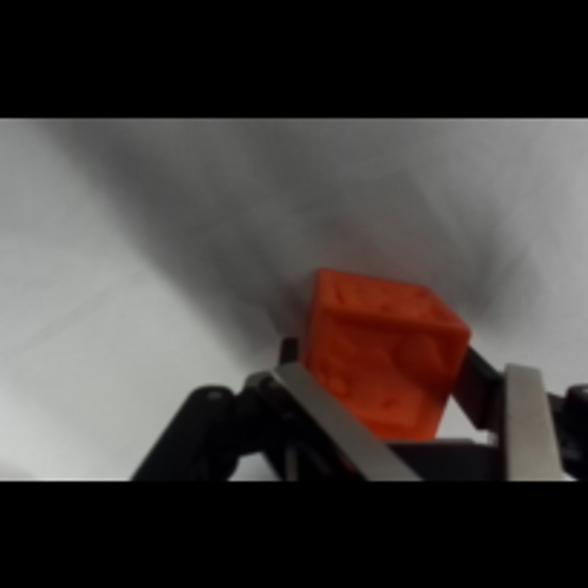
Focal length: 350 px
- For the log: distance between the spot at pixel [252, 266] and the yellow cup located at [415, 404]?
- I don't see the yellow cup anywhere in the frame.
